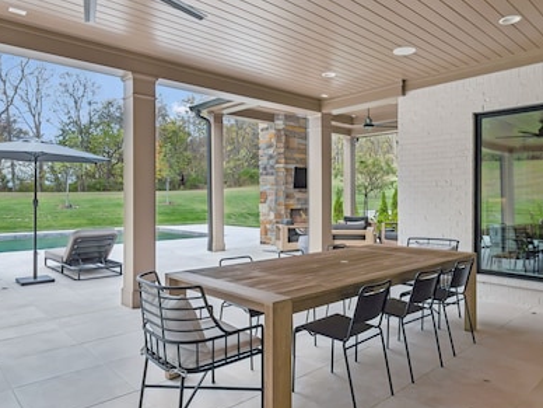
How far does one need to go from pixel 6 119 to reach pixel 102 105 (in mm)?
3246

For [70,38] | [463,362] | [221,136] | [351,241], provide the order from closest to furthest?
[463,362] → [70,38] → [351,241] → [221,136]

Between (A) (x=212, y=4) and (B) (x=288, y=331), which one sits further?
(A) (x=212, y=4)

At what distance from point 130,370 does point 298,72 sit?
12.6ft

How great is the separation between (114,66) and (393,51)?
2.90 meters

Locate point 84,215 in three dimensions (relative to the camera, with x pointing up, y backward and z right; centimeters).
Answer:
(-42, -1536, -673)

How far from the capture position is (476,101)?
4.89 meters

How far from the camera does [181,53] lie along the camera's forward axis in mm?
4593

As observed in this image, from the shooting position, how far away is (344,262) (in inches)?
129

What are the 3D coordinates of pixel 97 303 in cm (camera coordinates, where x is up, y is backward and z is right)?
(-115, -485, -200)

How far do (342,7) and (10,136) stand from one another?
15.4 metres

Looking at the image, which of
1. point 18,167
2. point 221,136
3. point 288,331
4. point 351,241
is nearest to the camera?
point 288,331

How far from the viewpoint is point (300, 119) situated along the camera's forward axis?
9650 millimetres

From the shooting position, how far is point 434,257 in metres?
3.55

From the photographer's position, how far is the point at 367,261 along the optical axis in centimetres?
335

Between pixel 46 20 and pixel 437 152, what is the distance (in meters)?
4.38

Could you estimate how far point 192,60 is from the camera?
190 inches

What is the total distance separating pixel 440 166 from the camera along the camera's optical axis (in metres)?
5.20

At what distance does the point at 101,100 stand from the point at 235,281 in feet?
52.4

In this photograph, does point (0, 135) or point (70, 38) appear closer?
point (70, 38)

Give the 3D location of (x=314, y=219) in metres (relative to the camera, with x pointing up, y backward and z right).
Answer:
(-0.26, -6.92, 0.71)

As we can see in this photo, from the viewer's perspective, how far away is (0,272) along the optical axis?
6870 mm

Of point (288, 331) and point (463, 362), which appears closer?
point (288, 331)
